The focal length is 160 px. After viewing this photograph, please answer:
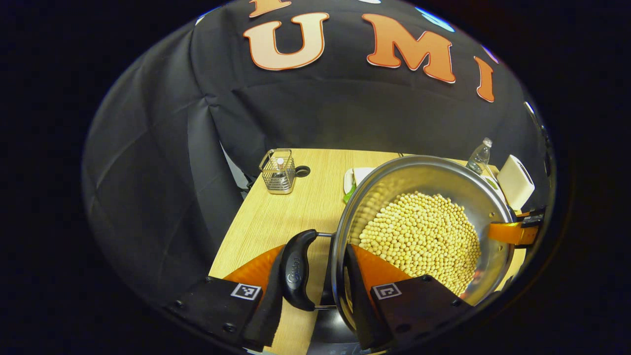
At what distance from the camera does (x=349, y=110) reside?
1.595ft

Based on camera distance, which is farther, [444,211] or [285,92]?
[285,92]

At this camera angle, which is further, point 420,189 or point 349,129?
point 349,129

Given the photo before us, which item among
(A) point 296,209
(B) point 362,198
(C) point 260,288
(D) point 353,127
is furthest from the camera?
(D) point 353,127

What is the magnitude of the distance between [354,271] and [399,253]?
0.10m

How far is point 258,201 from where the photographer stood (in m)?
0.41

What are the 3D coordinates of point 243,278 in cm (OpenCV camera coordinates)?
(-4.6, 7.2, 7.2)

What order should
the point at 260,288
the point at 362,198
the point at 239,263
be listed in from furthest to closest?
1. the point at 239,263
2. the point at 362,198
3. the point at 260,288

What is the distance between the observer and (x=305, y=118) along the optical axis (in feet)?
1.77

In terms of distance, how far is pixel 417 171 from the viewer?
0.18 meters

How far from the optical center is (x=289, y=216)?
1.195ft

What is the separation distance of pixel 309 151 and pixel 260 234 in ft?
1.30

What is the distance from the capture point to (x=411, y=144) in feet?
1.71

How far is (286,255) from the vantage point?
11.0cm

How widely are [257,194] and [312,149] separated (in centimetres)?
30.6

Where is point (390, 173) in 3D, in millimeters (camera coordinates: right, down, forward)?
(89, -8, 169)

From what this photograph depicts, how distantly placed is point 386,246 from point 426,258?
2.60 inches

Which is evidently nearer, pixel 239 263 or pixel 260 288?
pixel 260 288

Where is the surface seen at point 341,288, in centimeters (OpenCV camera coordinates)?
(1.9, 9.0, 8.6)

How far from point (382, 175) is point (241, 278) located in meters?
0.17

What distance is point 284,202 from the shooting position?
39.9 cm

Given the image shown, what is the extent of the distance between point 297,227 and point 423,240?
0.27 metres

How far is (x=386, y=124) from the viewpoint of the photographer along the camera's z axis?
0.49 metres
